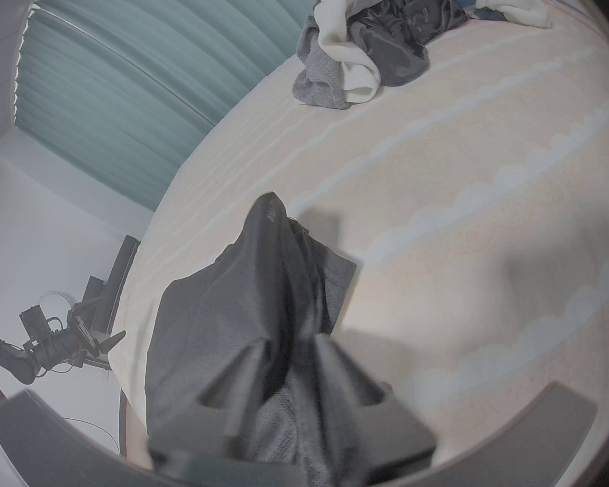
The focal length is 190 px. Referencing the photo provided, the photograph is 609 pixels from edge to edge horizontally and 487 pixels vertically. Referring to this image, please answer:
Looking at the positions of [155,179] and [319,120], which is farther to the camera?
[155,179]

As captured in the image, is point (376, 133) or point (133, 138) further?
point (133, 138)

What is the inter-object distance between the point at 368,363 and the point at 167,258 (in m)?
0.46

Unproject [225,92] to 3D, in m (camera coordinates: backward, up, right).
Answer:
(-1.112, 1.134, -0.566)

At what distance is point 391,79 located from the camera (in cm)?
15.6

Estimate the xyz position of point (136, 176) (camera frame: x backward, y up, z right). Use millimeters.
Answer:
(-1576, 753, -1866)

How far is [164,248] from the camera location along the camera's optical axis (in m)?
0.43

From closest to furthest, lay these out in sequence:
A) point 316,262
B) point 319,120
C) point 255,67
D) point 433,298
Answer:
point 433,298, point 316,262, point 319,120, point 255,67

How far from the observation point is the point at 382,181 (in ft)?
0.41

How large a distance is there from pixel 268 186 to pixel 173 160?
1.97 m

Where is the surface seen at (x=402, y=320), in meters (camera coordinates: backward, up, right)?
(-0.086, -0.037, 0.049)

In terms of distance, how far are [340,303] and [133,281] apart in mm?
868

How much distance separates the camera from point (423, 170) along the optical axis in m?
0.11

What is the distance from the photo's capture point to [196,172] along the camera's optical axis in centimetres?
59.8

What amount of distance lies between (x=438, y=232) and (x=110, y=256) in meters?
2.69

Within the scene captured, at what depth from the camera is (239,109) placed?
75.1 centimetres

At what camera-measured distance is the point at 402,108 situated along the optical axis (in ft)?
0.47

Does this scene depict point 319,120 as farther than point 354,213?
Yes

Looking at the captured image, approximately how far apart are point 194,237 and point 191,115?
1.55m

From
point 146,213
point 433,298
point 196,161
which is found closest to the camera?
point 433,298

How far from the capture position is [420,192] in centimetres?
10.6

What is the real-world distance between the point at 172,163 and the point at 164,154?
12.7cm

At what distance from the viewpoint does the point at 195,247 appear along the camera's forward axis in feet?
0.92
